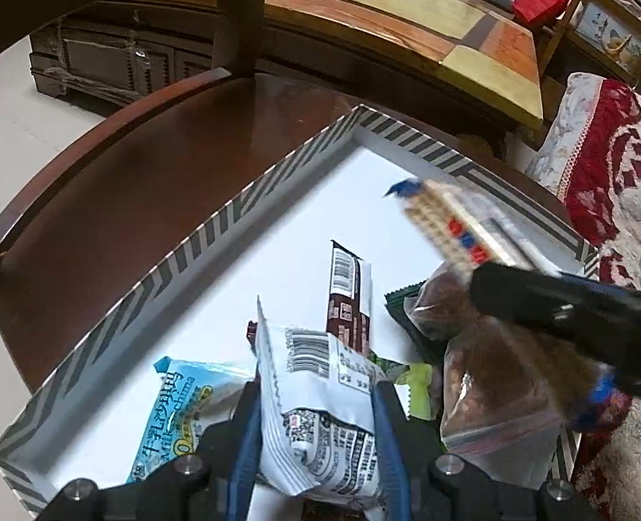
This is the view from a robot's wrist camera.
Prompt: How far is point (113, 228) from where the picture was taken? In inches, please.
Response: The camera is separated from point (113, 228) by 8.6in.

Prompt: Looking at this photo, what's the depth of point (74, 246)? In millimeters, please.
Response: The camera sees point (74, 246) at a depth of 206mm.

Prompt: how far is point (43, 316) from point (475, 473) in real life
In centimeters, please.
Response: A straight line from point (475, 473) to point (43, 316) would be 22.6cm long.

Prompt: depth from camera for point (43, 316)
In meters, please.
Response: Point (43, 316) is at a depth of 0.175m.

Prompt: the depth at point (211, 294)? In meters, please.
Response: Point (211, 294) is at a depth of 0.198m.

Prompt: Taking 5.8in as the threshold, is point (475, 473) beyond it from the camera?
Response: No

